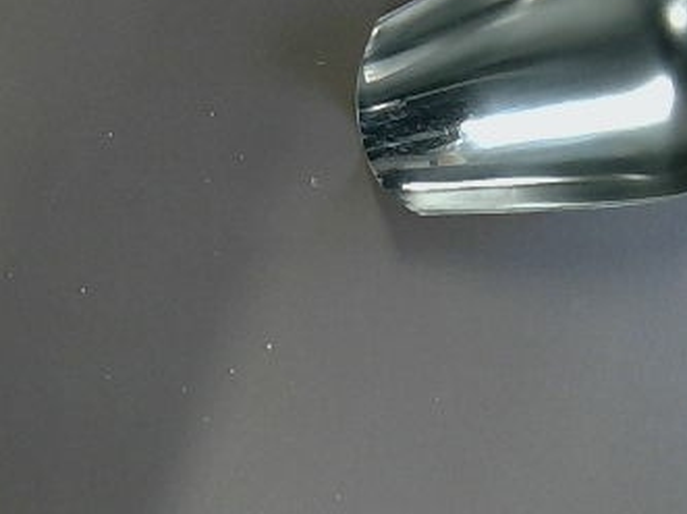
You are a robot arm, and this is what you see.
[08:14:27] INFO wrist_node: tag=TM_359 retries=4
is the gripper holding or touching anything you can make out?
maybe the shiny metal piece, no fingers visible
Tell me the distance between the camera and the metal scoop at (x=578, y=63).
33.2cm
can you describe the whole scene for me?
a plain grey surface fills most of the view, with a few tiny pale specks scattered on it. a shiny, curved metal piece that looks like a scoop comes in from the right edge near the top. there are soft shadows across the surface.
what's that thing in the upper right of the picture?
it's a shiny, curved silver metal piece that looks like a scoop.
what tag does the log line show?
TM_359
